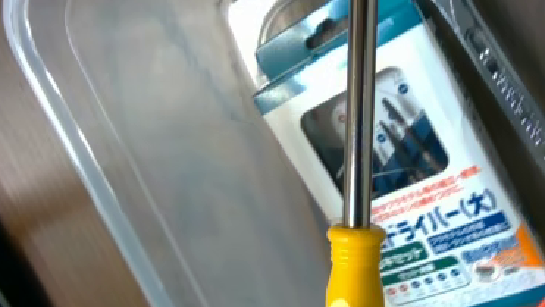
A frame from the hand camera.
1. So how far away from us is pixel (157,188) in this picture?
Roughly 27.5 cm
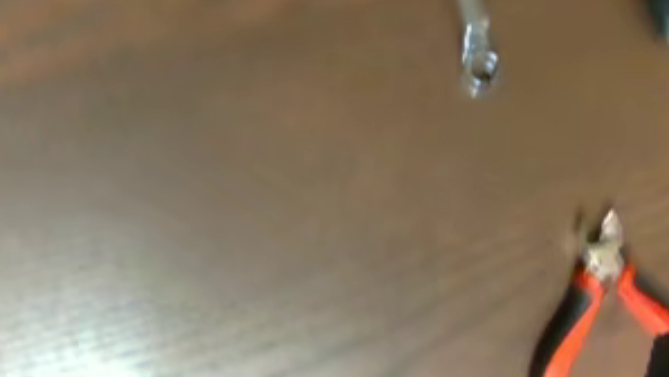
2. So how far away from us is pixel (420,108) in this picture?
Roughly 32.3 cm
